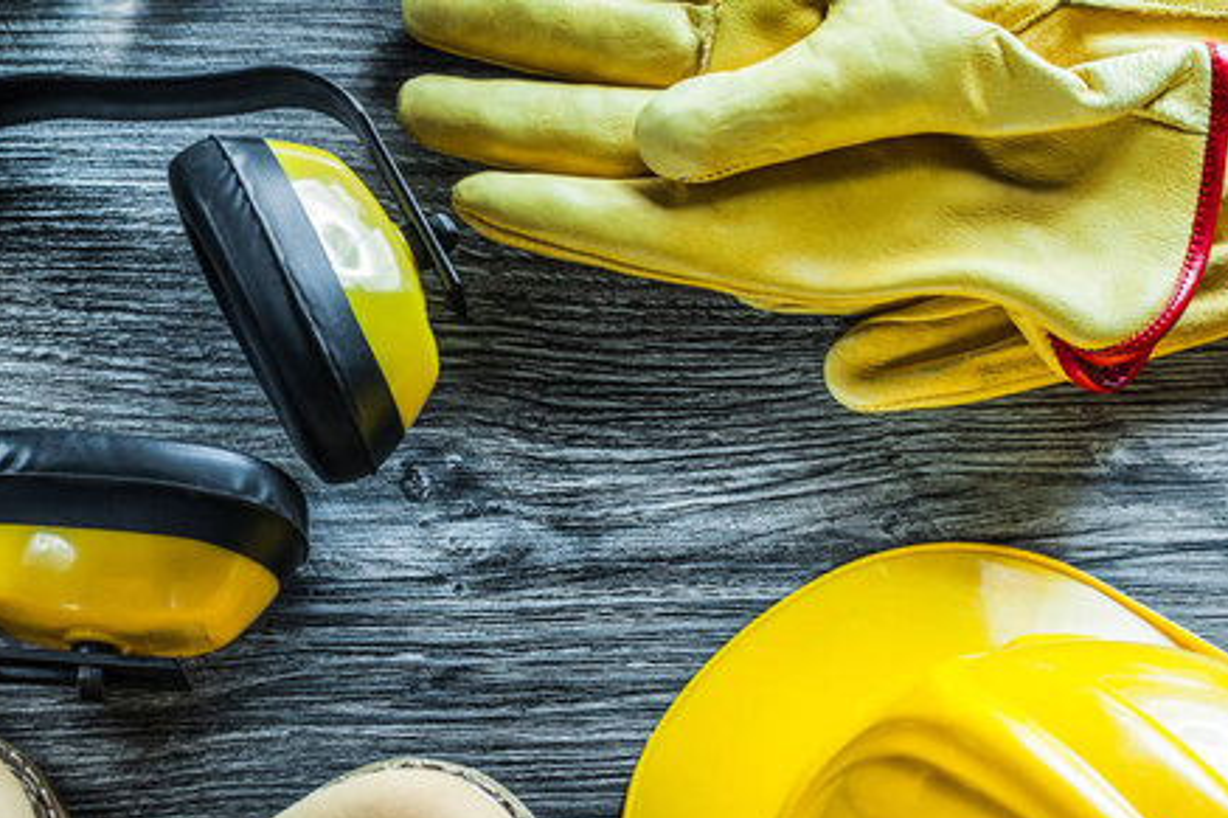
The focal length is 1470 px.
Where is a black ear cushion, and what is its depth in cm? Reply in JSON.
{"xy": [119, 490], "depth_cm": 33.9}
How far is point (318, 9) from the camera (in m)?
0.42
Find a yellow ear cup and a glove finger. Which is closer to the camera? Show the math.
Yellow ear cup: at (113, 538), depth ≈ 34.0 cm
Glove finger: at (650, 234), depth ≈ 38.5 cm
Depths: 34.0 < 38.5
Closer: yellow ear cup
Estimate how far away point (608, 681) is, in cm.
41.1
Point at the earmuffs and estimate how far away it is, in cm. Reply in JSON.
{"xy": [119, 496], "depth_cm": 33.9}
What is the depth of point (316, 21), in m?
0.42
